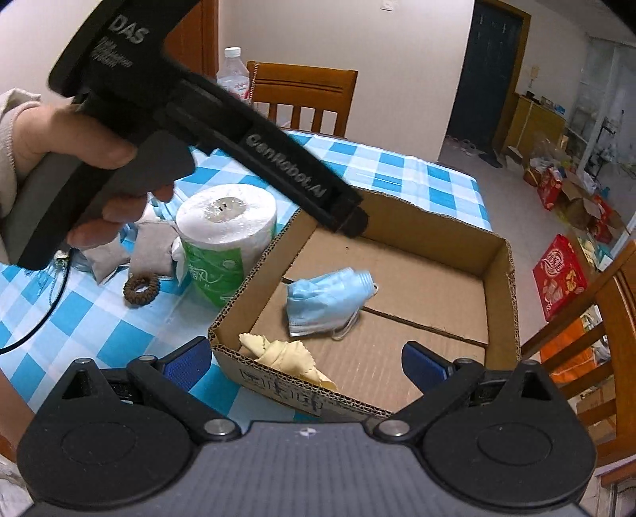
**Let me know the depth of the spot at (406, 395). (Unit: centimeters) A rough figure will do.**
24 centimeters

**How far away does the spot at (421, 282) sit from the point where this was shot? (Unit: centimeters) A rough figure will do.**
34 centimeters

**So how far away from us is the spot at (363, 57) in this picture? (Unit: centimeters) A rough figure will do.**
156 centimeters

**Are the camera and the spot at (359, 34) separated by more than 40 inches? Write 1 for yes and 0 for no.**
1

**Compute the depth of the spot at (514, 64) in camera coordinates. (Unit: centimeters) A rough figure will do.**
218 centimeters

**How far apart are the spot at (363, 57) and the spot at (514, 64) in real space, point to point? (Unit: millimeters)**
2393 millimeters

